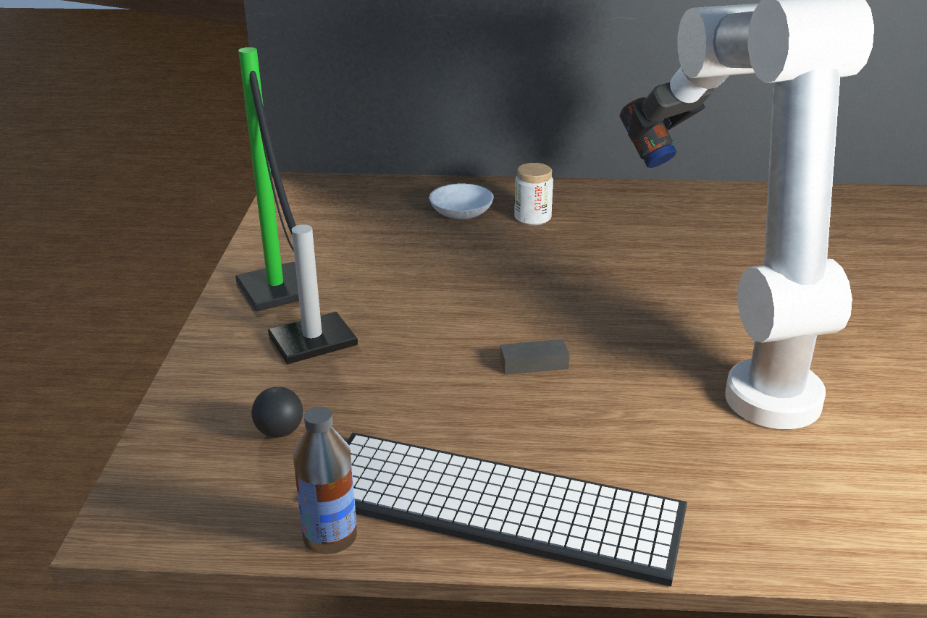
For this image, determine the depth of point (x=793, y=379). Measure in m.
1.30 metres
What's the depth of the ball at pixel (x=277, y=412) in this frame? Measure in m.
1.27 metres
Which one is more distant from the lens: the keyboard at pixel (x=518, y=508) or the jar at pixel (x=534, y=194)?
the jar
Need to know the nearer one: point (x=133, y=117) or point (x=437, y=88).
point (x=437, y=88)
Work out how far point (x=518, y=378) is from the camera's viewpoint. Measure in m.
1.42 metres
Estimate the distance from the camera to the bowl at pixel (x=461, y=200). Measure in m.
1.91 metres
